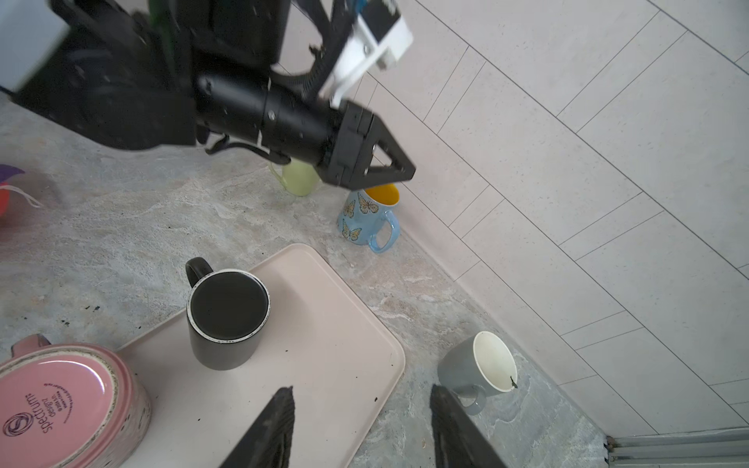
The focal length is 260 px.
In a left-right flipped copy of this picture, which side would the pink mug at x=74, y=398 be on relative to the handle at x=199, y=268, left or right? right
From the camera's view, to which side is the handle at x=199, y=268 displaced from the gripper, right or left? left
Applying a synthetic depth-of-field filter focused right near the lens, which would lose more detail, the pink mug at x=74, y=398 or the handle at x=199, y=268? the handle
